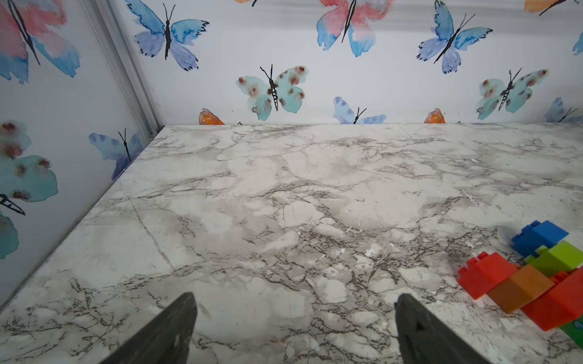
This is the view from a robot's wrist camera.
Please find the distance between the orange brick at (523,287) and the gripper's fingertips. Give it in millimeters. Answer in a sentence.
Measured from the fingertips, the orange brick at (523,287) is 216 millimeters away.
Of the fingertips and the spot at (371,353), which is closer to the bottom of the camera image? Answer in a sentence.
The spot at (371,353) is closer to the bottom edge than the fingertips.
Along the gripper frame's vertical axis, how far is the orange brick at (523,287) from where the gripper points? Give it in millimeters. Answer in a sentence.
For the arm to point straight at the orange brick at (523,287), its up/down shift in the gripper's frame is 65 millimeters down.
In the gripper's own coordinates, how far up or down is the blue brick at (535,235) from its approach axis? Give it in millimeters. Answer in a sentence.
The TCP, moving up or down in the gripper's own frame to center on the blue brick at (535,235), needs to go 56 millimeters down.
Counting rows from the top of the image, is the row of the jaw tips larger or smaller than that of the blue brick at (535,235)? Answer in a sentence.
The row number is larger for the jaw tips.
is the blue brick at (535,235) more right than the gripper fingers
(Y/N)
Y
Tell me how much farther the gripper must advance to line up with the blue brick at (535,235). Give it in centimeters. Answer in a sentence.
The axial distance from the jaws to the blue brick at (535,235) is 11.1 centimeters.
